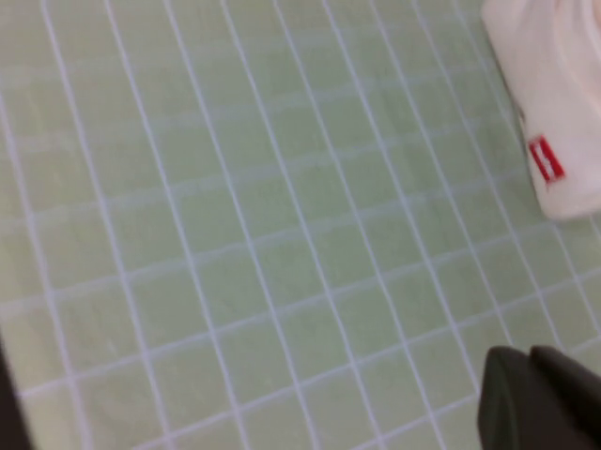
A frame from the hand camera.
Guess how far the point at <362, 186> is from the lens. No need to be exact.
32 cm
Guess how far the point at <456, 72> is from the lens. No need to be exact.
36 cm
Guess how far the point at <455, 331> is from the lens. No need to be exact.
32 cm
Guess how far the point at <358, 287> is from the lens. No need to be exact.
30 cm
